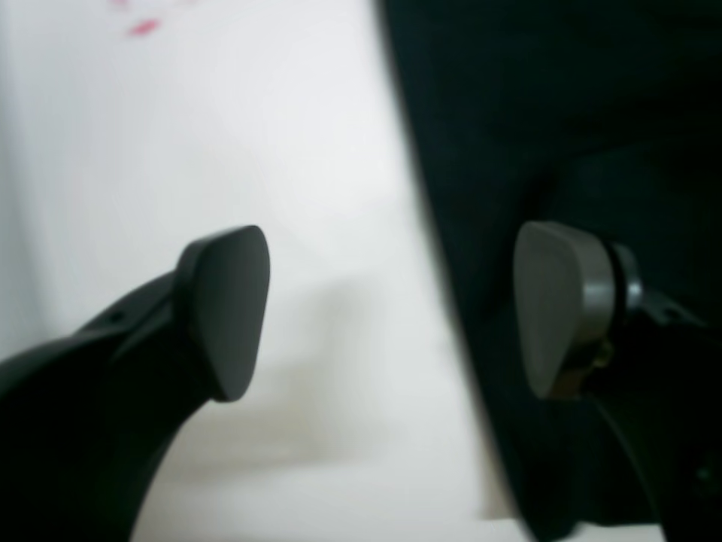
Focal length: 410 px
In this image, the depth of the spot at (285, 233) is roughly 0.251 meters.
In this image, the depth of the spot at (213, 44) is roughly 0.269 meters.
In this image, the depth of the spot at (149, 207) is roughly 0.319 meters.
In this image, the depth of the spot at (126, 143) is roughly 0.326 meters.
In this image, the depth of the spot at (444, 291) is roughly 0.199 meters.
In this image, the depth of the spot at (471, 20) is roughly 0.181 meters.
